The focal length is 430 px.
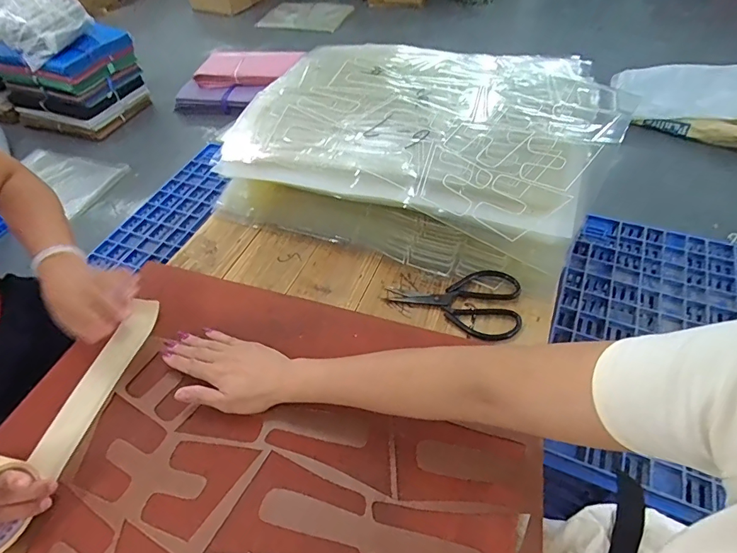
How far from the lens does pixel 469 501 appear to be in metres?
0.441

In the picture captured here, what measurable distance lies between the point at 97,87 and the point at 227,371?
80.03 inches

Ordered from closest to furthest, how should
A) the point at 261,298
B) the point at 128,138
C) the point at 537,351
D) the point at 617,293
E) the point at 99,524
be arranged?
the point at 537,351
the point at 99,524
the point at 261,298
the point at 617,293
the point at 128,138

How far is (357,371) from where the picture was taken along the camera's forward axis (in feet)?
1.524

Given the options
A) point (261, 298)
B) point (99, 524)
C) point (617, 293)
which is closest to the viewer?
point (99, 524)

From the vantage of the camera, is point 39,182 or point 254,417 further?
point 39,182

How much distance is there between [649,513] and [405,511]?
28.3 cm

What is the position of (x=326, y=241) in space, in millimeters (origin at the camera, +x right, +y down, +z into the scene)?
(-67, -56, 695)

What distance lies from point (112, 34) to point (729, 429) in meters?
2.424

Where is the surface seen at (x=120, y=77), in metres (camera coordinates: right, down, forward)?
(-1.152, -0.927, 2.015)

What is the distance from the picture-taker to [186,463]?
48.2cm

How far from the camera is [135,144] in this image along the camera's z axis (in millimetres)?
2224

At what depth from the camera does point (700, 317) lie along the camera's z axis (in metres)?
0.887

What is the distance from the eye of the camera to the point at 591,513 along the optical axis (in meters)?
0.465

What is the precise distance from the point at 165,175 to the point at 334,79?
5.919 feet

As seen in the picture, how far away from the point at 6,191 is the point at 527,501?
0.793 metres

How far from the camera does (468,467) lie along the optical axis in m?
0.460

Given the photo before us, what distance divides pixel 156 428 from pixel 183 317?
15.6 centimetres

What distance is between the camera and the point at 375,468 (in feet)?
1.538

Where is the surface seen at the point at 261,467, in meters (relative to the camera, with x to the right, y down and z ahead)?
(-0.117, 0.209, 0.476)

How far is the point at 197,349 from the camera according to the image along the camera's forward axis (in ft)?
1.804

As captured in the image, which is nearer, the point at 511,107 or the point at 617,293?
the point at 511,107
